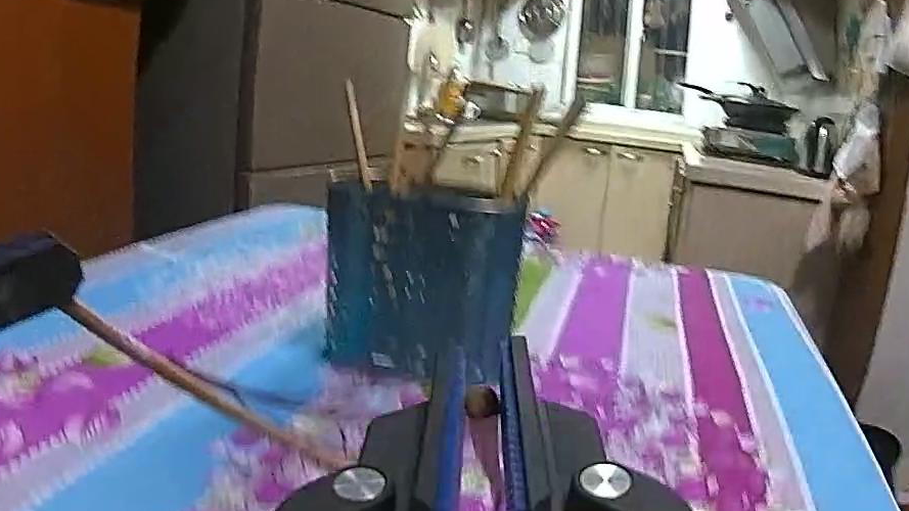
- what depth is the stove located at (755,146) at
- 2.197 meters.
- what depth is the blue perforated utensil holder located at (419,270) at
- 0.431 meters.
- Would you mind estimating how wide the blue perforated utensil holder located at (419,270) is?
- 0.136 meters.
